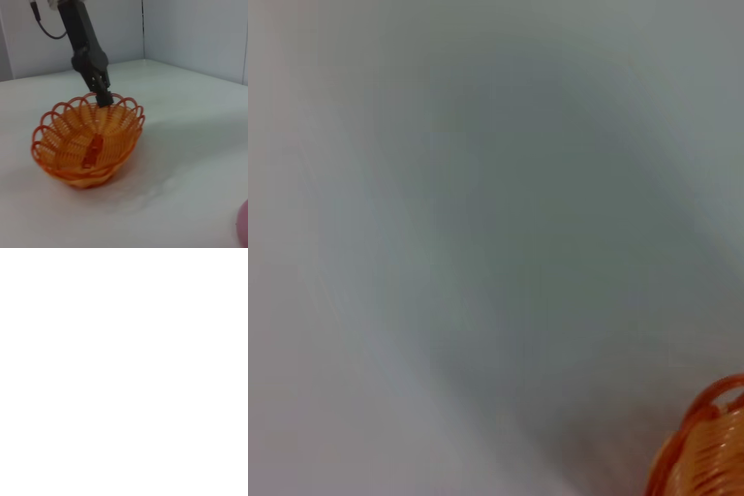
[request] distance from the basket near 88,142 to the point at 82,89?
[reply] 31.7 cm
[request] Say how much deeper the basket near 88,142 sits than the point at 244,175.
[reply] 6.9 cm
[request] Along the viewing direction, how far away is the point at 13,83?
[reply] 78.3 cm
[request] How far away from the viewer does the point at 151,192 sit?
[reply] 32.0 cm
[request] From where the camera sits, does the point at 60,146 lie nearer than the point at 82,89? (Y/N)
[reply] Y
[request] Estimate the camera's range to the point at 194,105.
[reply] 55.2 cm
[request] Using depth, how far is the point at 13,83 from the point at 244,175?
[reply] 61.9 cm
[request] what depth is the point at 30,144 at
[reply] 44.8 cm
